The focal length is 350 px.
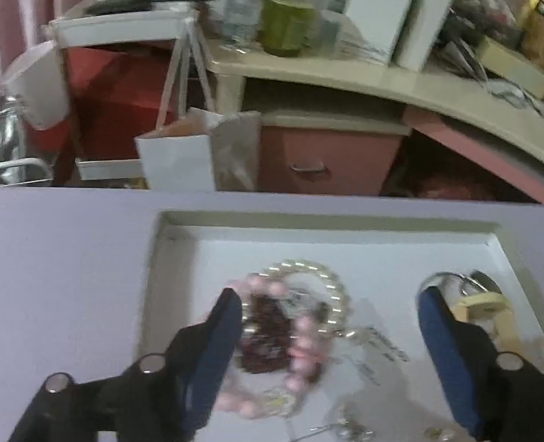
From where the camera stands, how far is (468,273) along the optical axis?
10.26 inches

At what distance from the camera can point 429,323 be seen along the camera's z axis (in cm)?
10.0

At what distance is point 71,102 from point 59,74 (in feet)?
0.20

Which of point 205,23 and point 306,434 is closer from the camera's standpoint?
point 306,434

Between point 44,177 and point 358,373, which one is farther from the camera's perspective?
point 44,177

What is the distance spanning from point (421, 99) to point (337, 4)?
23.7 cm

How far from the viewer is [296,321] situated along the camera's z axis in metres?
0.20

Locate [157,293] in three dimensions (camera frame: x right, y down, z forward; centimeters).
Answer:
(-7.5, 4.6, 21.5)

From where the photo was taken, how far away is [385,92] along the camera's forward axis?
54.0 cm

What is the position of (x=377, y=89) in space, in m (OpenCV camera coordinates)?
(0.171, -0.222, 0.536)

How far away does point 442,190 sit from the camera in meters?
0.91

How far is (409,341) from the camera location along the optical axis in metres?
0.22

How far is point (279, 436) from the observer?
0.553ft

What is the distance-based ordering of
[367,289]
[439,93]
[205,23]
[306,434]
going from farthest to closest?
[439,93], [205,23], [367,289], [306,434]

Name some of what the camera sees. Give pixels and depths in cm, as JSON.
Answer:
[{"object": "shallow white tray", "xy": [174, 293], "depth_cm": 22.2}, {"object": "yellow strap", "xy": [494, 306], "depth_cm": 20.2}]

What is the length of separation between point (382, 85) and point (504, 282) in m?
0.41

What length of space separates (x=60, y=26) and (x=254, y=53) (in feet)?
1.04

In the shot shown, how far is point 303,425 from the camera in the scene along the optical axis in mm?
174
